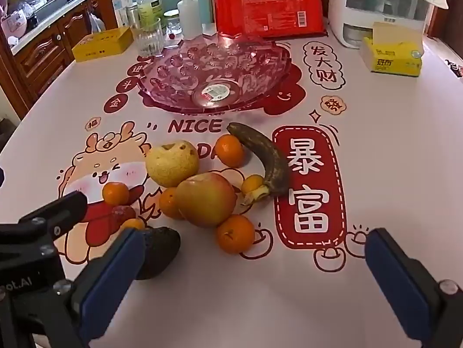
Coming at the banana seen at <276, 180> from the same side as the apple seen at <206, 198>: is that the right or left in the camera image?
Left
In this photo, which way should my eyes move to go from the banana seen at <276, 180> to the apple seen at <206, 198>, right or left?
Left
